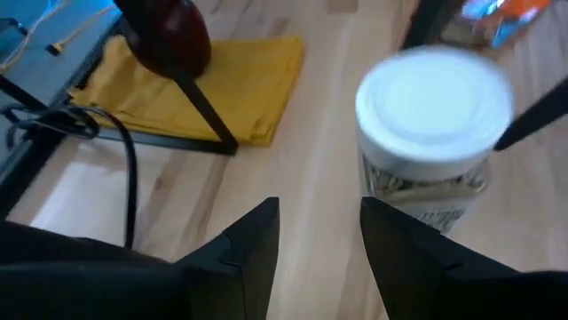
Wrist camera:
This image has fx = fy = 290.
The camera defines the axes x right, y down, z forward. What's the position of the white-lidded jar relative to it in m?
(0.046, -0.019, 0.088)
